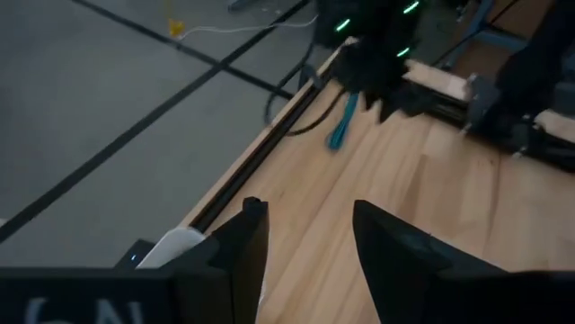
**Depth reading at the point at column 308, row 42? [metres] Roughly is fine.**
2.3 metres.

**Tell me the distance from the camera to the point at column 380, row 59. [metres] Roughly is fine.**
Roughly 0.4 metres.

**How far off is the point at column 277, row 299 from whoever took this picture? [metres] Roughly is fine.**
The camera is 0.4 metres from the point at column 277, row 299.

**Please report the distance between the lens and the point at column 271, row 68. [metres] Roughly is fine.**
I'd estimate 2.1 metres.

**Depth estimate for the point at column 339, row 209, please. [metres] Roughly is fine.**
I'd estimate 0.5 metres.

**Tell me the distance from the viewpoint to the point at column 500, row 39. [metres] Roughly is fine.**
Estimated at 1.7 metres.

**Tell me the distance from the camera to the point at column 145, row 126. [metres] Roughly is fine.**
It's 1.7 metres away.

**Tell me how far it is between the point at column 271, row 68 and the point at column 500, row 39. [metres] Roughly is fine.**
The distance is about 1.4 metres.

